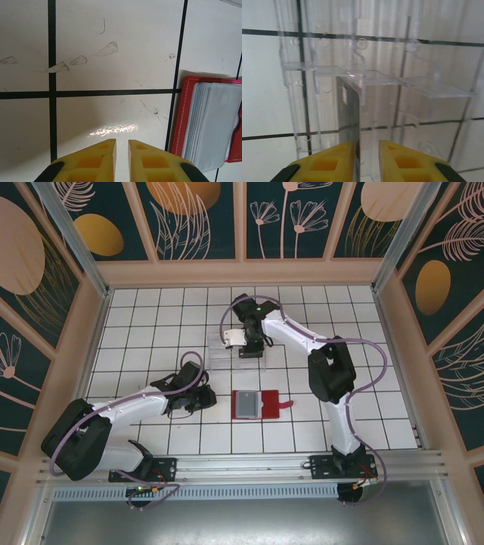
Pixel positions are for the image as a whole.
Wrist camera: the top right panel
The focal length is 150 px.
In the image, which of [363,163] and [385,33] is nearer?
[385,33]

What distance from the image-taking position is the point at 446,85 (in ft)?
0.58

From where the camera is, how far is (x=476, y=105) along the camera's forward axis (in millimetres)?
202

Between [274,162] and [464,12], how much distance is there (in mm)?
257

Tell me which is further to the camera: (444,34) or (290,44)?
(444,34)

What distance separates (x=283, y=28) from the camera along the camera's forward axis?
12.3 cm

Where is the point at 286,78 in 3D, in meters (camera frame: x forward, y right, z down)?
(0.137, -0.070, -0.013)

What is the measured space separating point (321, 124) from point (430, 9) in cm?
16.1

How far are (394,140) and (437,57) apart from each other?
111 millimetres

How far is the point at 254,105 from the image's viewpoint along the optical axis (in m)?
0.14

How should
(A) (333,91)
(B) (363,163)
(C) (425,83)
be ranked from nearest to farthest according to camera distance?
(A) (333,91) → (C) (425,83) → (B) (363,163)

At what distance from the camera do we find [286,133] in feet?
0.51

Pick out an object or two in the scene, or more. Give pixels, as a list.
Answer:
- thin dark credit card (350, 110)
- clear plastic tray (420, 85)

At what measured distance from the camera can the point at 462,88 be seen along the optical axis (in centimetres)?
18.6

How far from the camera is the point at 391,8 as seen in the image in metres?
0.14

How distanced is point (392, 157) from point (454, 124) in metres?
0.18

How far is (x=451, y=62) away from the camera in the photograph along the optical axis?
170 mm

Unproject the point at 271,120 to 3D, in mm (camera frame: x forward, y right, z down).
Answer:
(147, -90, 27)
